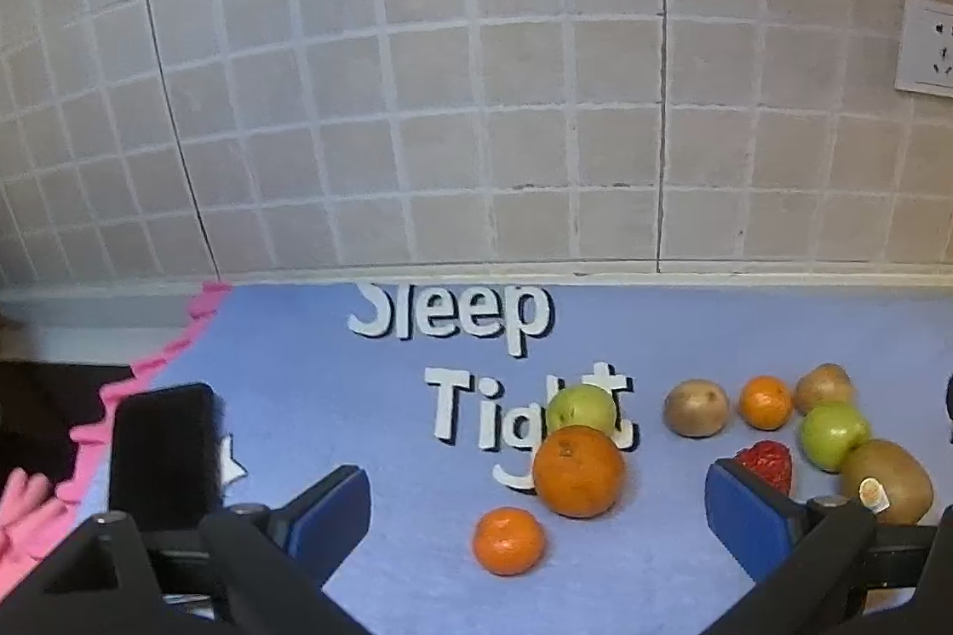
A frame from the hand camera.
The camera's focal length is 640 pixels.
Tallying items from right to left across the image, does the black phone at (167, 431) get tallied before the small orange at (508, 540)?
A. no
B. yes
A
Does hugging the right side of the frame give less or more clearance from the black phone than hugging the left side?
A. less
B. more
B
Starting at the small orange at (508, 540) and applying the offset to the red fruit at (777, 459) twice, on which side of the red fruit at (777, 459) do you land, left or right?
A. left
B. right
B
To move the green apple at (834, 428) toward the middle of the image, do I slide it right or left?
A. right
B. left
B
